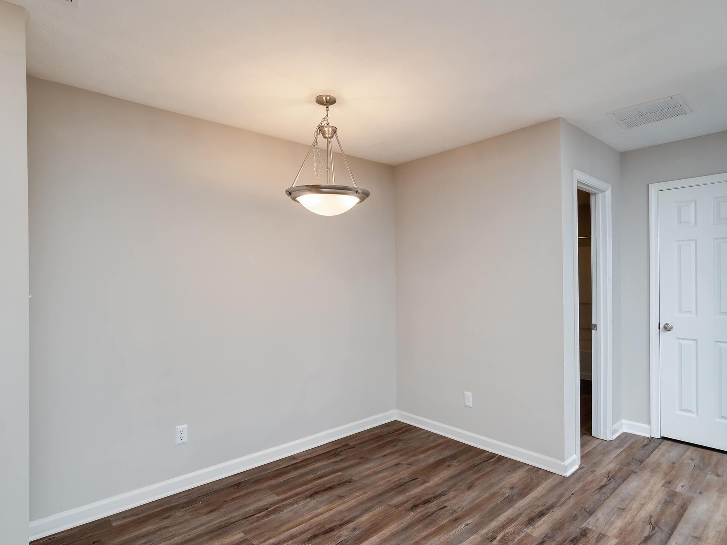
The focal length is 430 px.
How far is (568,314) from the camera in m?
3.15

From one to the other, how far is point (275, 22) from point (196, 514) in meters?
2.85

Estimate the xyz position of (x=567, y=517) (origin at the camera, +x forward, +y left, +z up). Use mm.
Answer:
(2539, -1257, -1506)

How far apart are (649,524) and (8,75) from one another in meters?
4.02

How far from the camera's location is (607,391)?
3.74 metres

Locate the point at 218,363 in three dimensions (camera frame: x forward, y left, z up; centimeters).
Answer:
(327, 107, -68)

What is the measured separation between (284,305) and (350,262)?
2.69ft

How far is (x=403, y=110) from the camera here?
3.05m

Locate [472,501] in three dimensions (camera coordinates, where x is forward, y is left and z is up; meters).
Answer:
(2.78, -0.73, -1.52)

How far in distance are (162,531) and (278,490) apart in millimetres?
743

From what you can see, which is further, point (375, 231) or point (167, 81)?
point (375, 231)

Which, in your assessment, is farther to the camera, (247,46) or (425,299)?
(425,299)

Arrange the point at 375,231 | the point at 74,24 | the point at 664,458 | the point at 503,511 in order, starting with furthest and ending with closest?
the point at 375,231
the point at 664,458
the point at 503,511
the point at 74,24

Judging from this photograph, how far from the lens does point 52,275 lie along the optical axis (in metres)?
2.66

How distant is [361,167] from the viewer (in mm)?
4265

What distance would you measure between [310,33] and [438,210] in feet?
7.41

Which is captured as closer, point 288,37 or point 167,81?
point 288,37

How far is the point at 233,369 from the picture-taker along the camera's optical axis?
3338 millimetres

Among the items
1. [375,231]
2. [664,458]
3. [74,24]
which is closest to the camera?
[74,24]

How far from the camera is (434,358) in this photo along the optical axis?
13.6 ft

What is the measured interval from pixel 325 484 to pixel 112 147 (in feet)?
8.87

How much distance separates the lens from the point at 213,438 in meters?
3.22

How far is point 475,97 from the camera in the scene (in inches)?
111
